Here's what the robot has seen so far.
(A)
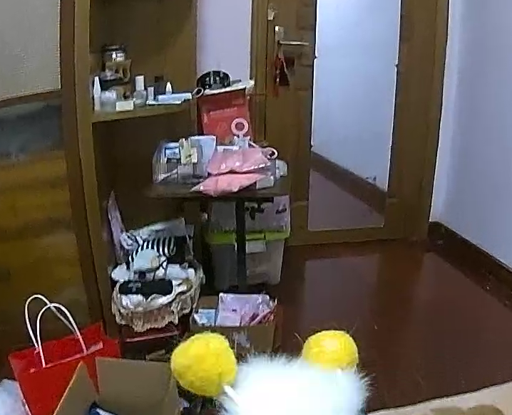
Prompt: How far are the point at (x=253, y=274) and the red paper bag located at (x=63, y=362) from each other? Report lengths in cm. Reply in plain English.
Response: approx 92 cm

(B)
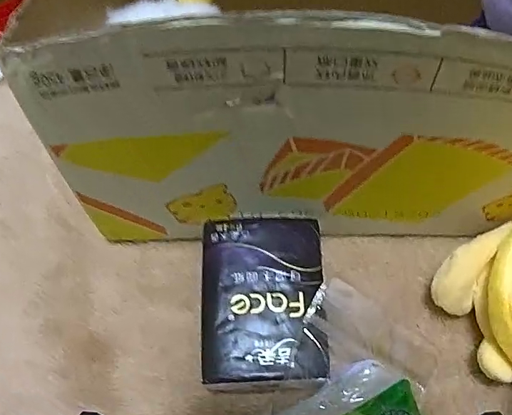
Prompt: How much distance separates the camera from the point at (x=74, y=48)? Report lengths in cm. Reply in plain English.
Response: It's about 10 cm away.

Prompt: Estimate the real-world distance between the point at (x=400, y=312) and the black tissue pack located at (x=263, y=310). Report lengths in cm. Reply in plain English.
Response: The distance is about 6 cm.

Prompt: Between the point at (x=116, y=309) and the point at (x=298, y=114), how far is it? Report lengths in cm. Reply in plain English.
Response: 11 cm

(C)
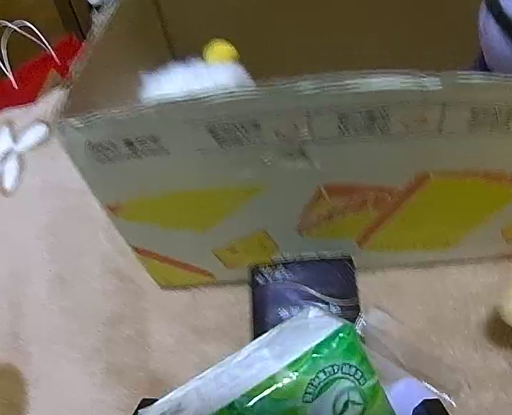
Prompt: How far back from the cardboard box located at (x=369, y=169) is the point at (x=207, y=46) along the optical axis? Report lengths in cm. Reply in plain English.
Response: 11 cm farther.

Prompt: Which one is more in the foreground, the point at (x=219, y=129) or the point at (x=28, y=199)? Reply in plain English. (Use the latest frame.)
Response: It looks like the point at (x=219, y=129) is nearer.

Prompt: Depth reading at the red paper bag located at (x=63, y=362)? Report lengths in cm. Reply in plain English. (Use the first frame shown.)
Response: The depth is 75 cm.

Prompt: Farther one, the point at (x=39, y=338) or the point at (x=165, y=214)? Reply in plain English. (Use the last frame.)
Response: The point at (x=39, y=338), I'd say.

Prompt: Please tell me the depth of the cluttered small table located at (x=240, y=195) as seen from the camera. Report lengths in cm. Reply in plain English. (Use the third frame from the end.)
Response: I'd say 114 cm.

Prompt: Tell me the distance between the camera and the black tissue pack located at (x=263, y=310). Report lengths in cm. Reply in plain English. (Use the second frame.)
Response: About 15 cm from the camera.

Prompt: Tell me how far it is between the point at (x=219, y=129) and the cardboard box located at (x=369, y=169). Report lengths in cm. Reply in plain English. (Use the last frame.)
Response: Roughly 6 cm in a straight line.

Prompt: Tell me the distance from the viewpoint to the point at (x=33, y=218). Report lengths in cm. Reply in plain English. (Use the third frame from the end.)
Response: Approximately 123 cm.

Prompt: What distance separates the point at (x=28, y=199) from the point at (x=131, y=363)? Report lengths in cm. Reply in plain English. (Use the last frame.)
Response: Looks like 16 cm.

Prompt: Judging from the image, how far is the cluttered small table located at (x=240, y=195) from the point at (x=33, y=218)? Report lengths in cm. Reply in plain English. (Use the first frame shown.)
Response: Close to 65 cm.

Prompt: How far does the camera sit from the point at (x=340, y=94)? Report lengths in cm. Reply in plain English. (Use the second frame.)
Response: About 12 cm.

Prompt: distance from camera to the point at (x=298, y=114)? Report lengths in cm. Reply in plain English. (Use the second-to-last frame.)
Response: Roughly 13 cm from the viewpoint.

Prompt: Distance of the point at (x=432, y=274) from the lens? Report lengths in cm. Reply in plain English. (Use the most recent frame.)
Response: Close to 21 cm.

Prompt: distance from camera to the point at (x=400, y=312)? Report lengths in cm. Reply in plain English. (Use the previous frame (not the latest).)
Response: It's about 17 cm away.

